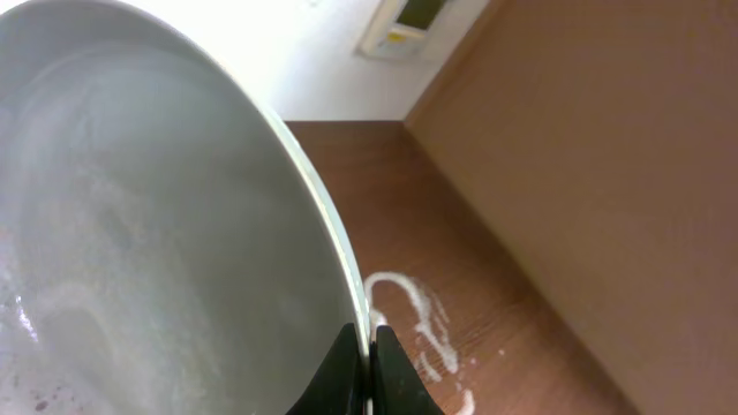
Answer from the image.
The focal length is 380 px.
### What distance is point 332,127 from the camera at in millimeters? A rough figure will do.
650 millimeters

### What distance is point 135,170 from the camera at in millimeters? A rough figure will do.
121 millimeters

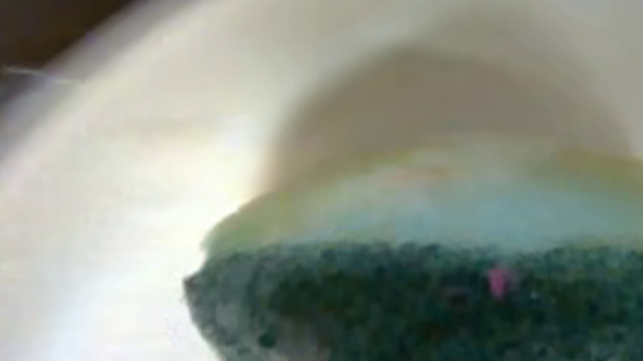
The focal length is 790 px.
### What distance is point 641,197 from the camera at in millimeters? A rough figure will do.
81 millimeters

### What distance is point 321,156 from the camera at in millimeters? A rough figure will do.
85 millimeters

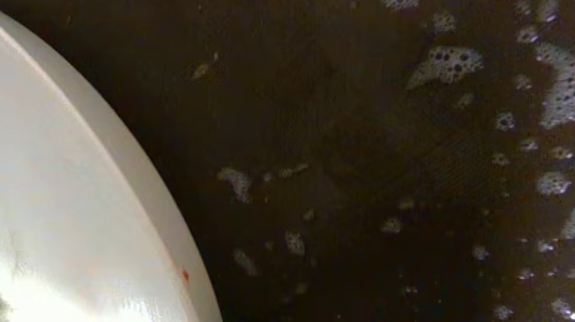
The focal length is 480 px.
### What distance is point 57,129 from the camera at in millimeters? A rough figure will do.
98 millimeters

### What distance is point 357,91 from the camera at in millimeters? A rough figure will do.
75 millimeters

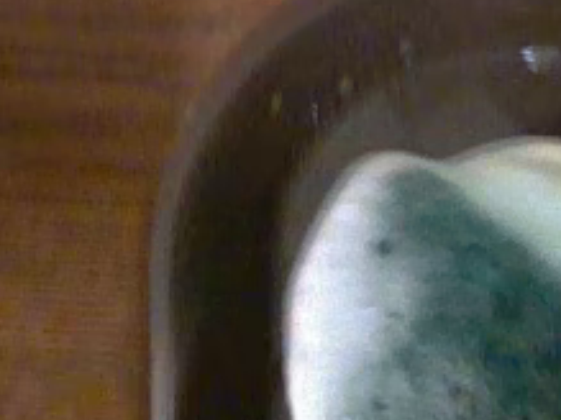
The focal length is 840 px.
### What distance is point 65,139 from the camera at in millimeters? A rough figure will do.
149 millimeters

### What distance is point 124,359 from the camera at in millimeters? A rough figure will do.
149 millimeters

